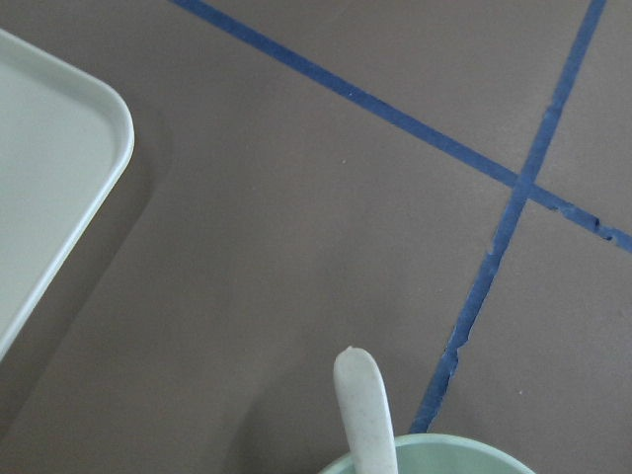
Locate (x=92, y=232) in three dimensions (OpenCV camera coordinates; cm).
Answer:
(-11.4, -0.4, 23.4)

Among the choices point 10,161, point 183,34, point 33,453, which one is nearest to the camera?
point 33,453

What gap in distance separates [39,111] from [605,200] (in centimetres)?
32.4

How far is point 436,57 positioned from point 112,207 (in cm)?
20.9

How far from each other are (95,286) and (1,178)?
0.075 metres

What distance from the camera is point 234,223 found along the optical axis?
0.801 ft

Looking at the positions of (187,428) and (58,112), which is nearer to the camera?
(187,428)

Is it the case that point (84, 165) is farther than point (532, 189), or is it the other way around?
point (532, 189)

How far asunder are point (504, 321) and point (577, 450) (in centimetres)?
7.5

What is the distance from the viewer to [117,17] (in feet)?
0.869

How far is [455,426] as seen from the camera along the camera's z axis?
0.766 feet

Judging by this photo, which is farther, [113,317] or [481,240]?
[481,240]

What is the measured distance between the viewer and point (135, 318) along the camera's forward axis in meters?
0.227

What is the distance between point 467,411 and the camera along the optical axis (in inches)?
9.29

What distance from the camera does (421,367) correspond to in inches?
9.36

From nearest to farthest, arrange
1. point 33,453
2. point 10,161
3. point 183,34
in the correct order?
point 33,453, point 10,161, point 183,34

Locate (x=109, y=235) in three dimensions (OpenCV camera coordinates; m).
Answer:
(-0.106, -0.002, 0.235)

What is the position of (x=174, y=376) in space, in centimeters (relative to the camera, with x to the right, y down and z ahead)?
(-6.9, 6.7, 22.3)

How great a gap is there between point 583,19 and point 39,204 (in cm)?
34.9

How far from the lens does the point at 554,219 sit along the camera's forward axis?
0.266 metres

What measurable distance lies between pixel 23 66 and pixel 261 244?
161 millimetres

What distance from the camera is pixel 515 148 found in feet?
0.899

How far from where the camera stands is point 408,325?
0.242m
